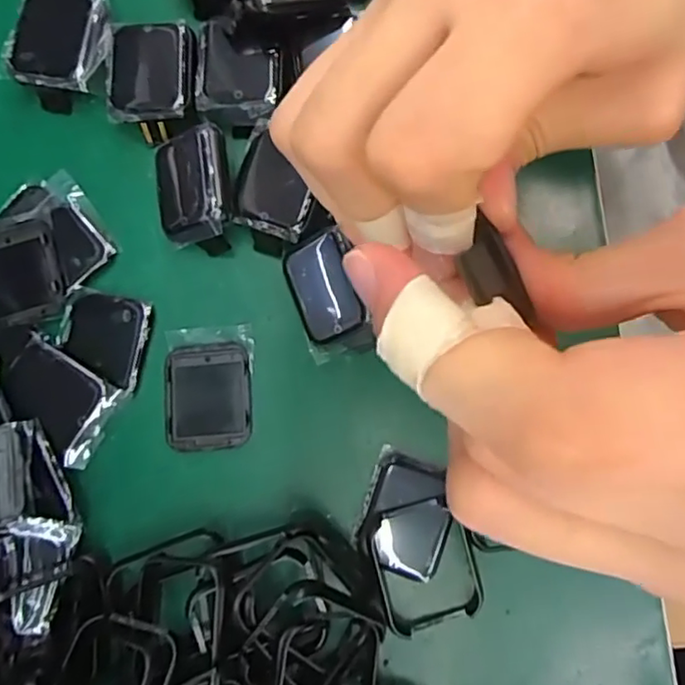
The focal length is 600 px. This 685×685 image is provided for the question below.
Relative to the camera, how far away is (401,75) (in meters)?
0.105

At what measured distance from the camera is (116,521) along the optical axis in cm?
24.9

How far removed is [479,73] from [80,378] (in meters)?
0.200

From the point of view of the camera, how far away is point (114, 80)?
240 millimetres

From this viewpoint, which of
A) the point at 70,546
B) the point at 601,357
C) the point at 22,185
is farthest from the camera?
the point at 22,185

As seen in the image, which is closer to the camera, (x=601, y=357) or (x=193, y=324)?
(x=601, y=357)

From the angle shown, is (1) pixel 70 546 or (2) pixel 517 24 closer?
(2) pixel 517 24

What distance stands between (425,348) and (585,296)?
56 mm

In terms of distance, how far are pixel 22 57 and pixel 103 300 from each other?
106mm

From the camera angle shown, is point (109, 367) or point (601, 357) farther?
point (109, 367)

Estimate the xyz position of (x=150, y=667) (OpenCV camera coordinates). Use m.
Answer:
(-0.059, 0.100, 0.212)

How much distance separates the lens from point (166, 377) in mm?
249

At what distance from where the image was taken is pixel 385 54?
0.106 m

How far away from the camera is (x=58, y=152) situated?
0.254 meters

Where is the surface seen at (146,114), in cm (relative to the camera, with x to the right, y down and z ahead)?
(-7.9, -9.4, 23.9)

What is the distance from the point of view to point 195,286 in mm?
250

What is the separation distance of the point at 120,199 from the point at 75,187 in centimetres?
1.8

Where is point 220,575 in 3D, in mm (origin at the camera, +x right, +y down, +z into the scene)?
(-40, 77, 222)

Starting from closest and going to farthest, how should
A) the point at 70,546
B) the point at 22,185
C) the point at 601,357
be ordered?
the point at 601,357 → the point at 70,546 → the point at 22,185

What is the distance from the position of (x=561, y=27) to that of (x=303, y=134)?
5.2cm

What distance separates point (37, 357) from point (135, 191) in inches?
2.95

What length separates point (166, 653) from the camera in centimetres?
21.7

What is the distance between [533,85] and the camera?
0.317 feet
